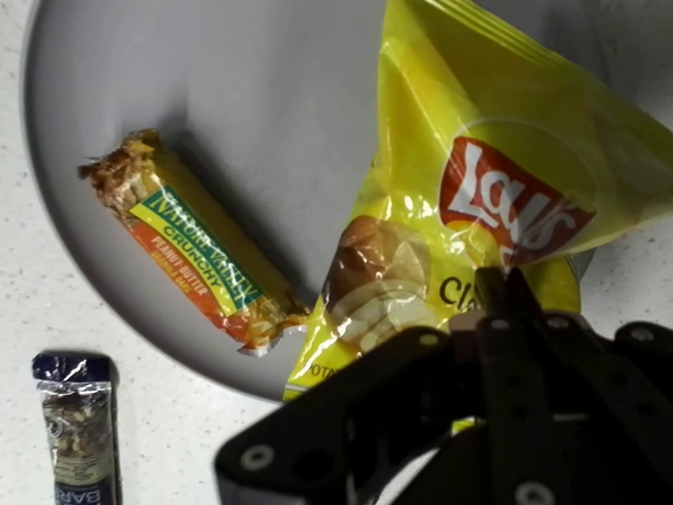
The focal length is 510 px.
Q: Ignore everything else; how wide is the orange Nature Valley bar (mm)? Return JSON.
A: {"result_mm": 41}
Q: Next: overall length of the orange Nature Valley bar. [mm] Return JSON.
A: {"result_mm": 117}
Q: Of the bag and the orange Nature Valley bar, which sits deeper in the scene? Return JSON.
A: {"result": "orange Nature Valley bar"}
